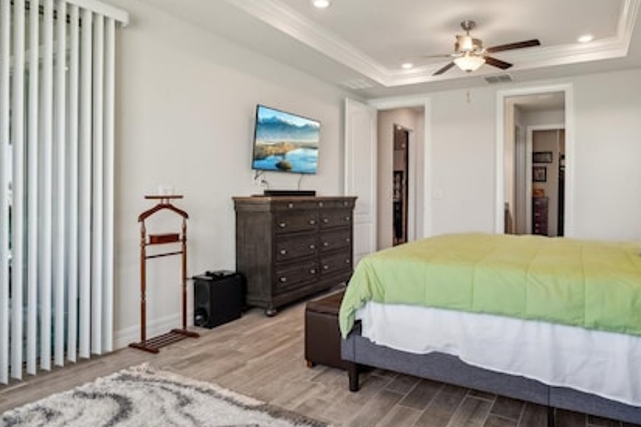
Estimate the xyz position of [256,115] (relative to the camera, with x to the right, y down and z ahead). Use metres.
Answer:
(-0.61, -0.97, 4.31)

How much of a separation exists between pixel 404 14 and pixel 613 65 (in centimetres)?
254

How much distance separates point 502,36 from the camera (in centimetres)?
410

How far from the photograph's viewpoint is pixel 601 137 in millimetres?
4634

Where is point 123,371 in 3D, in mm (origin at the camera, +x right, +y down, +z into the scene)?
(-1193, 972, 2784)

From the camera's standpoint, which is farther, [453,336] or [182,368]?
[182,368]

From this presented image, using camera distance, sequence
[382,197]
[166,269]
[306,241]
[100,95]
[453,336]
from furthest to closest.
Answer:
[382,197] > [306,241] > [166,269] > [100,95] > [453,336]

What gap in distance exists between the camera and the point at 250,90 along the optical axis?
436 centimetres

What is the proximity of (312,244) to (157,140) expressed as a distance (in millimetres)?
1765

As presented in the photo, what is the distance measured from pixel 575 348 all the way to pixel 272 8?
3.32 meters

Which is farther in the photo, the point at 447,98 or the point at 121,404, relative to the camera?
the point at 447,98

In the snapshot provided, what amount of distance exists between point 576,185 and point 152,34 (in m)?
4.63

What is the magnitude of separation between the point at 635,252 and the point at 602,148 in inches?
105

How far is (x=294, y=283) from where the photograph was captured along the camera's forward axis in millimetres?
4226

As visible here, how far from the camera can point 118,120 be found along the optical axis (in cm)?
330

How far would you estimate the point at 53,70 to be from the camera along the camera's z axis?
2.92 metres

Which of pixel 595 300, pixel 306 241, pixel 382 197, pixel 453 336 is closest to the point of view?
pixel 595 300

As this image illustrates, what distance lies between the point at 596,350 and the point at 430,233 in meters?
4.09

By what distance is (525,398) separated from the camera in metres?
1.95

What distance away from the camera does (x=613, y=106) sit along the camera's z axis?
4553 mm

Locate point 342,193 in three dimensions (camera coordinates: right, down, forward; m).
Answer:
(0.32, -0.28, 5.81)

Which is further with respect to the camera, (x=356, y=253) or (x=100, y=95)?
(x=356, y=253)

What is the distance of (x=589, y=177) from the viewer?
471 centimetres
